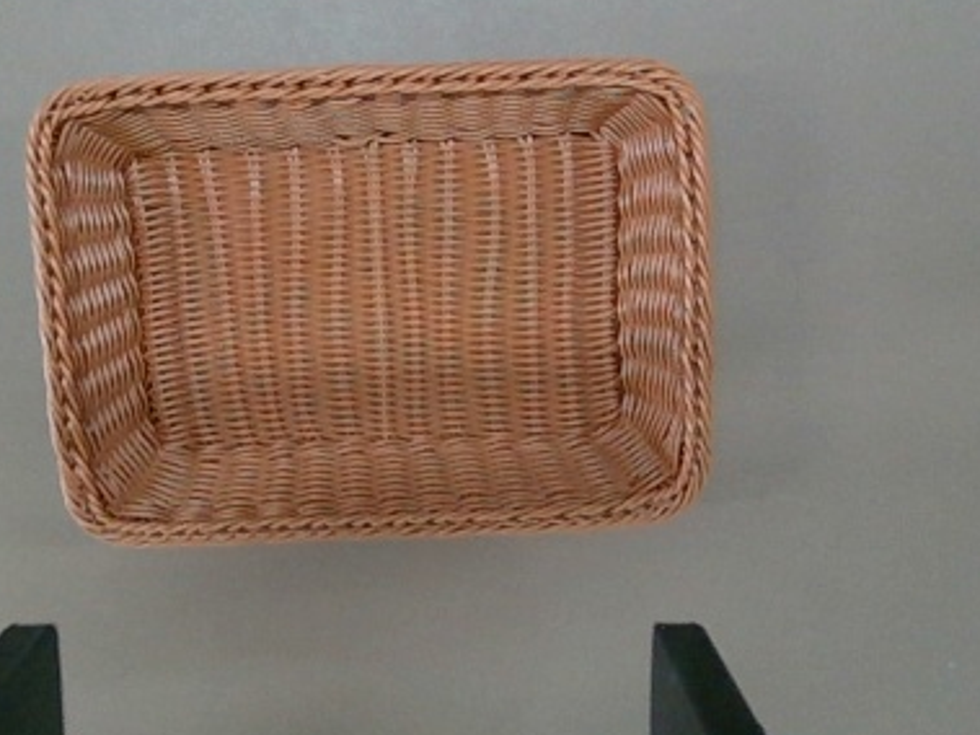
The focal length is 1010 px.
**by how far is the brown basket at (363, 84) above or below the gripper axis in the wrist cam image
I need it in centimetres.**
Up 12.4 cm

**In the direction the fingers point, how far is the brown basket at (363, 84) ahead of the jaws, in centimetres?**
Approx. 34.8 cm

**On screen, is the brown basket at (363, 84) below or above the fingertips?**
Above

